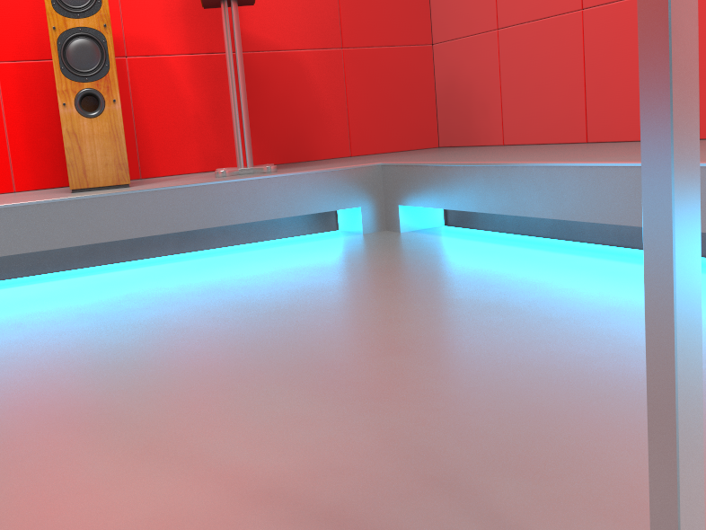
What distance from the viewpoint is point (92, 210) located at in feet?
8.05

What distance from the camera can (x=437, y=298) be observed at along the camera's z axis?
1780 mm

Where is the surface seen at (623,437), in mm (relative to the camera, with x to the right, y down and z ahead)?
(323, 205, 970)

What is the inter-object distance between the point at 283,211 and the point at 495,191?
2.52ft

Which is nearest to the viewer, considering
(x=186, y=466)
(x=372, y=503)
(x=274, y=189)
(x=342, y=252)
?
(x=372, y=503)

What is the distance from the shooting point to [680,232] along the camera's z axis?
502mm

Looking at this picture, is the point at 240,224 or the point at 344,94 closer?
the point at 240,224

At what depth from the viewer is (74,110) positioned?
2.65 metres

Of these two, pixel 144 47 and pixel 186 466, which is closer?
pixel 186 466

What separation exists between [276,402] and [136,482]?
286 millimetres

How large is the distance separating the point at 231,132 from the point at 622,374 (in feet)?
8.38

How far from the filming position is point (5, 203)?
7.94 feet

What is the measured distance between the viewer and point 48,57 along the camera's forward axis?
307 centimetres

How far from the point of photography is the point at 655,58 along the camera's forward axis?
492 mm

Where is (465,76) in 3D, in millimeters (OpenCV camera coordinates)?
(522, -873, 3705)

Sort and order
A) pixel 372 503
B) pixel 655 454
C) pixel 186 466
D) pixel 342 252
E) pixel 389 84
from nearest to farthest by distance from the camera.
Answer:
pixel 655 454
pixel 372 503
pixel 186 466
pixel 342 252
pixel 389 84

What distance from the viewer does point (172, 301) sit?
1980 mm

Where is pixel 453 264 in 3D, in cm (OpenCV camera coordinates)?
(27, 0, 218)

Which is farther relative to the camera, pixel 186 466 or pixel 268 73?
pixel 268 73

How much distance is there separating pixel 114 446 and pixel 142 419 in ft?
0.32

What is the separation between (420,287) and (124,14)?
1983 millimetres

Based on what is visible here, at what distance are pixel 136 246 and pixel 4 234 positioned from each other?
1.61ft

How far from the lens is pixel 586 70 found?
3054 millimetres
